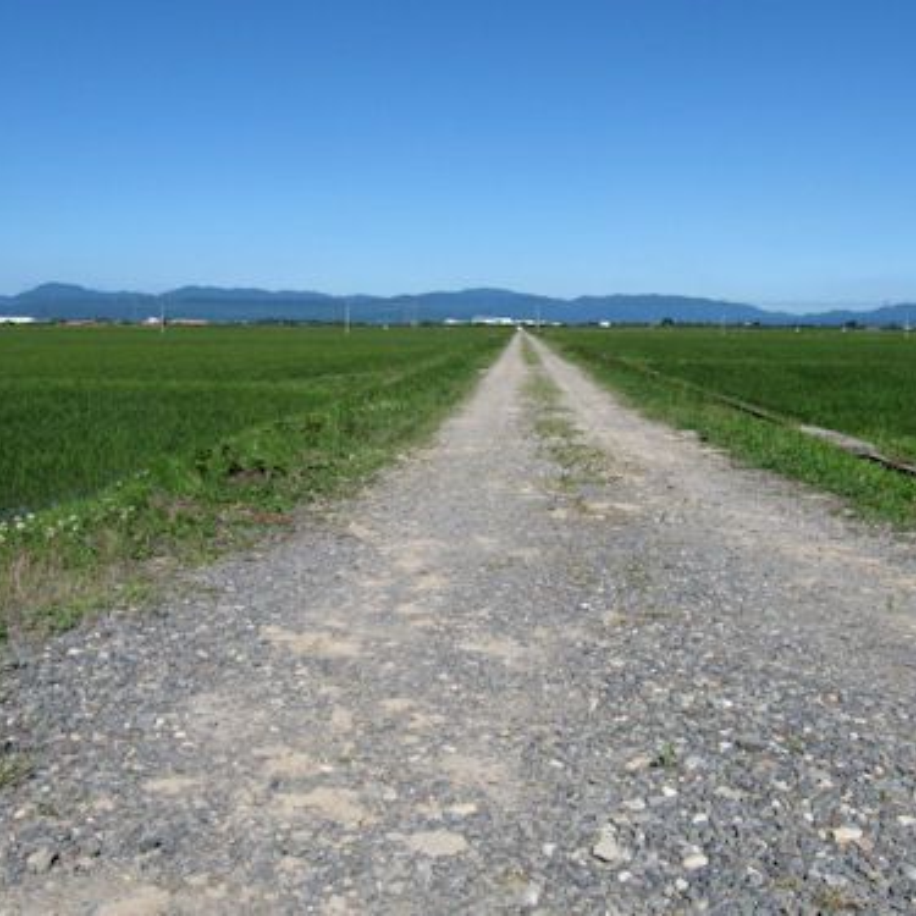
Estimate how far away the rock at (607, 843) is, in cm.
397.7
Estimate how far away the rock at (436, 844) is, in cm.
400.0
